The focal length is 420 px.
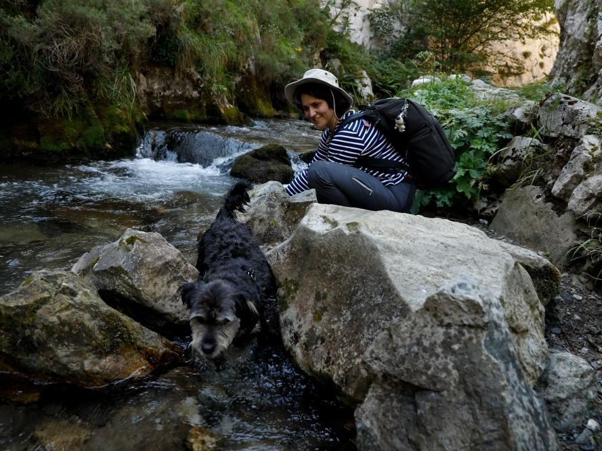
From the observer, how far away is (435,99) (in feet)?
23.5

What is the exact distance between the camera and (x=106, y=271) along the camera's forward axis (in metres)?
3.73

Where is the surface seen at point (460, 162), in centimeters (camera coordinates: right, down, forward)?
(223, -88, 582)

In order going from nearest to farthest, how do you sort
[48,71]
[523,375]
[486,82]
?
1. [523,375]
2. [48,71]
3. [486,82]

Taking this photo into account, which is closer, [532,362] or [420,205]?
[532,362]

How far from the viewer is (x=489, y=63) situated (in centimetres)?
2677

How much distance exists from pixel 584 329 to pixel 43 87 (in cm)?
1072

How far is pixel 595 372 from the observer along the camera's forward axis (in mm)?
2931

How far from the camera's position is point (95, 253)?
4206 millimetres

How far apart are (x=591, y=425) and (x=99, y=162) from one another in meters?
10.2

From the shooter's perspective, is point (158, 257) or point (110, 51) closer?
point (158, 257)

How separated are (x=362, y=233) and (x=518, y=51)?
102ft

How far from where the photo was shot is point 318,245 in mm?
3098

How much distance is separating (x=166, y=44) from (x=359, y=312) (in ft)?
40.0

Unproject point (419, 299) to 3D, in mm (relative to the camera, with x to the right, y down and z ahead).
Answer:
(697, 437, 2445)

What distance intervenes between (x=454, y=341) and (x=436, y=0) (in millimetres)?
27272

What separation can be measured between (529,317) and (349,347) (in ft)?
3.99

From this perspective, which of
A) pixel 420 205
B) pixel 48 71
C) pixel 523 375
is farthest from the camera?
pixel 48 71

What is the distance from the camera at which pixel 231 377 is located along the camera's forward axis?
325cm

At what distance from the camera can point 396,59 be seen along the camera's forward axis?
1031 inches

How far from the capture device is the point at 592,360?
10.1ft

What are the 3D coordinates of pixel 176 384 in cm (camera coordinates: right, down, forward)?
(-92, 118, 311)

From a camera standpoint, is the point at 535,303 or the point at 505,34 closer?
the point at 535,303
